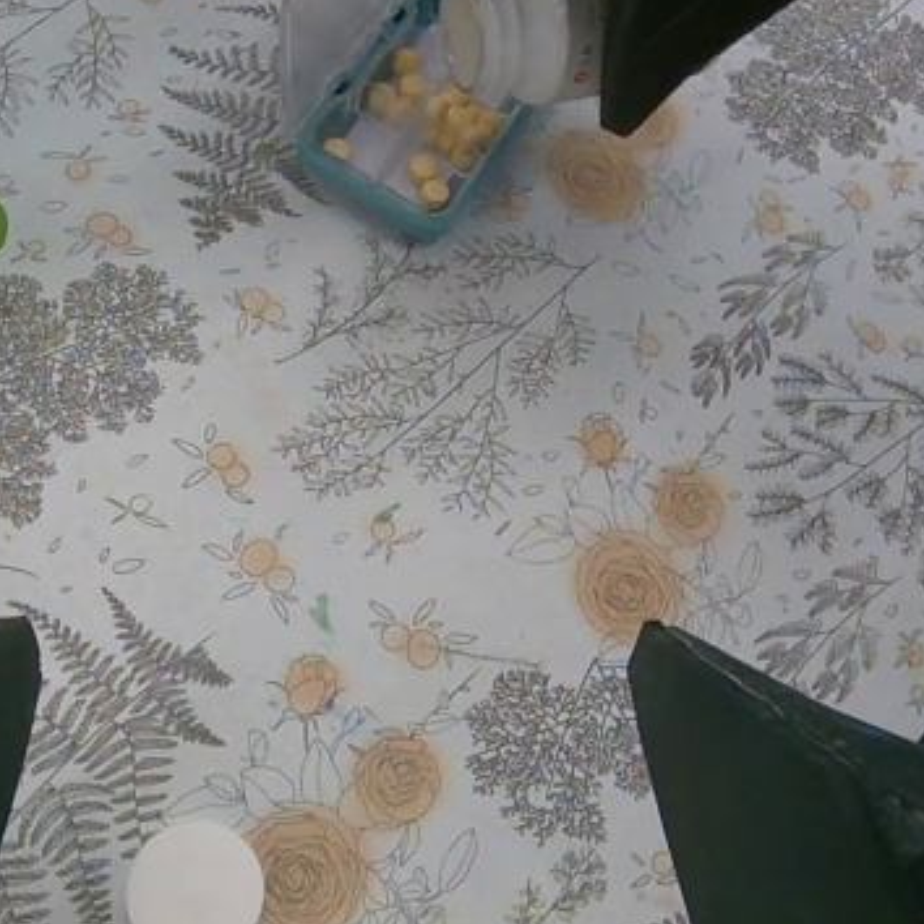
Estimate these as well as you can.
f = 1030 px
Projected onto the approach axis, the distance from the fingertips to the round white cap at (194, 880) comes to 0.027m.
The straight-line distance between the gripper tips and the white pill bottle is 0.238m.
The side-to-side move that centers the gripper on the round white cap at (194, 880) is 0.042m left.
